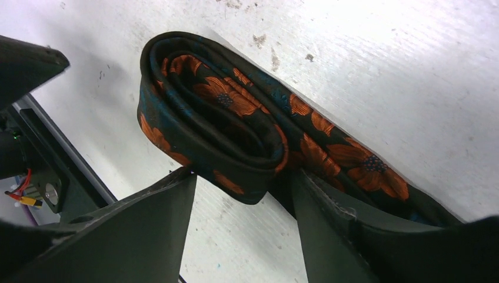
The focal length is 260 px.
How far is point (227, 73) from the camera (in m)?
0.151
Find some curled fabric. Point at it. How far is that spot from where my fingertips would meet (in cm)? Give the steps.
Where the fingertips would meet: pixel (242, 172), depth ~ 14.9 cm
Curled fabric: pixel (231, 124), depth ~ 14.0 cm
Ahead = object depth - fingertip depth = 14.0 - 14.9 = -0.9 cm
Right of the fingertips ~ -0.6 cm
Down from the fingertips ~ -2.8 cm
Distance = sqrt(ahead**2 + right**2 + down**2) = sqrt((-0.9)**2 + (-0.6)**2 + (-2.8)**2) = 3.0 cm
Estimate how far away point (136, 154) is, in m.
0.237
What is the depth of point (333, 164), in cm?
13.0
